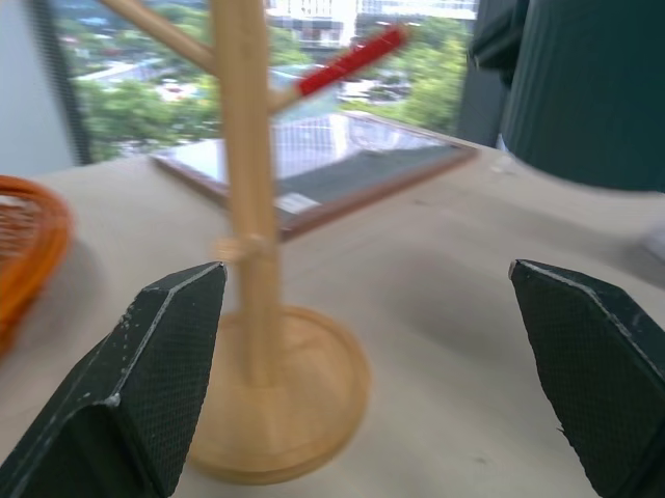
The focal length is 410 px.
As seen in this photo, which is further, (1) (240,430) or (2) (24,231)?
(2) (24,231)

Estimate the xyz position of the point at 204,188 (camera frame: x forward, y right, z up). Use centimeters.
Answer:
(45.2, -14.2, 6.9)

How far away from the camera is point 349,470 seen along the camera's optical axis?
0.191 metres

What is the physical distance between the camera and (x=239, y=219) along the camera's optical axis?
0.175 m

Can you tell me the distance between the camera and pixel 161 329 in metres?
0.066

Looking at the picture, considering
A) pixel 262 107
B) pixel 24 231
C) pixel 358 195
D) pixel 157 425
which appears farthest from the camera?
pixel 358 195

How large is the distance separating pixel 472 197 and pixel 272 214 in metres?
0.356

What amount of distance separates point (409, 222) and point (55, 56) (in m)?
0.554

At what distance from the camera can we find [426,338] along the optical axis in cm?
26.8

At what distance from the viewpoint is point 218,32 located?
5.47 inches

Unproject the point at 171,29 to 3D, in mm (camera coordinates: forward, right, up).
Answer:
(137, -55, 75)

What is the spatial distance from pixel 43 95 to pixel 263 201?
0.617m

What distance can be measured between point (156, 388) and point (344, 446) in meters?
0.160

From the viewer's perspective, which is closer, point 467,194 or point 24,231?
point 24,231

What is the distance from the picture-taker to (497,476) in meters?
0.188

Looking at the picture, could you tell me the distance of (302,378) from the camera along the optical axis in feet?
0.738

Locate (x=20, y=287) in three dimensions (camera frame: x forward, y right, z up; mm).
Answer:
(220, -171, -20)

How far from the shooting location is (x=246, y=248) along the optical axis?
0.596 ft

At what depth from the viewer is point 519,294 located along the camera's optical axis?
0.328 ft

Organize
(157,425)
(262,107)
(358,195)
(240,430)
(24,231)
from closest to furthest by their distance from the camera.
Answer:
1. (157,425)
2. (262,107)
3. (240,430)
4. (24,231)
5. (358,195)

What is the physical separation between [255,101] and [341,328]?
0.161m

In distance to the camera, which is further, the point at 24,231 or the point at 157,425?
the point at 24,231

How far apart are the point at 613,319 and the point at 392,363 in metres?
0.192
